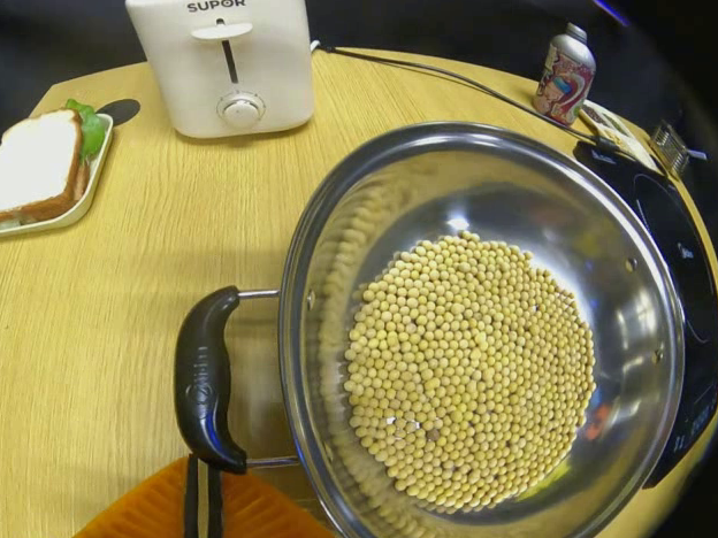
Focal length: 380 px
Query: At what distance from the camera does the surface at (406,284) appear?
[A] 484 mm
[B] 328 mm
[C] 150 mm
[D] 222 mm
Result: D
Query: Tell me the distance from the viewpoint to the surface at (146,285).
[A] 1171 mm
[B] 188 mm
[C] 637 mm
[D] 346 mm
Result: B
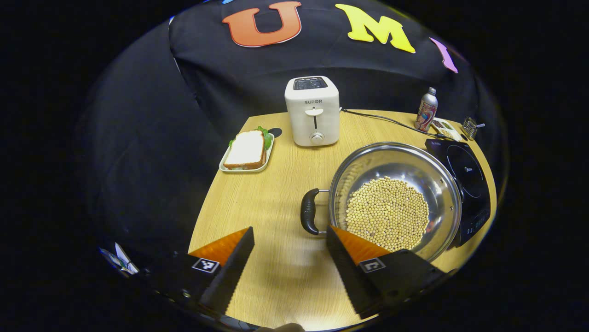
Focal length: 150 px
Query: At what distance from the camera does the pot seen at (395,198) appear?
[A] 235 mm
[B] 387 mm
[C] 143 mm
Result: A
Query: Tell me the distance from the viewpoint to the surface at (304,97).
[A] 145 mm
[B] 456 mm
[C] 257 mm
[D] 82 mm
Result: C
